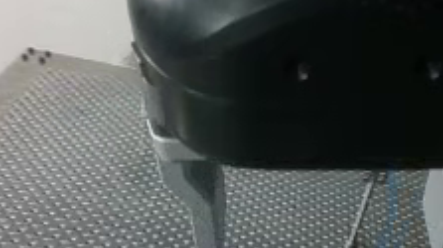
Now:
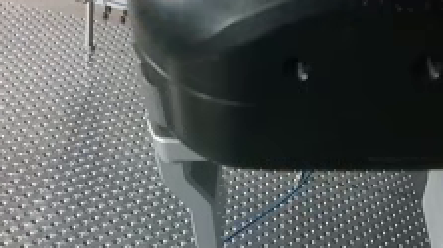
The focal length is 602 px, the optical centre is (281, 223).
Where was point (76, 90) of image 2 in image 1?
[130, 157]
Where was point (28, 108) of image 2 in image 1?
[83, 175]
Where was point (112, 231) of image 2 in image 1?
out of view
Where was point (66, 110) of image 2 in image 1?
[120, 177]
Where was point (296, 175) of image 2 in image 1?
[347, 241]
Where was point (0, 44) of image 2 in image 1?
[60, 113]
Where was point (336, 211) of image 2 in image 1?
out of view
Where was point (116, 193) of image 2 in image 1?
out of view
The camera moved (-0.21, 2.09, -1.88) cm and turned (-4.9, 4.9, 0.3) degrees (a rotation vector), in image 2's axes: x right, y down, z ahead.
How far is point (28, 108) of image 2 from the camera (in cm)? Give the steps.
Same point in image 1: (83, 175)
Lens distortion: small
Without the rotation = (83, 175) rotated by (4.9, -4.9, -0.3) degrees = (21, 121)
Disparity in y = 121 - 108 = 13 px
Pixels from centre = 121 - 223 = -102 px
Depth = (focal length * move down - pixels from centre * move ahead) / disparity = (602 * 2.09 - (-102) * (-1.88)) / 13 = (1258.18 - 191.76) / 13 = 1066.42 / 13 = 82.0 cm
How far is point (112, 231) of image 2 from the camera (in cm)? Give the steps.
Same point in image 1: out of view, so can't triangulate
Depth by eye: about 68.7 cm
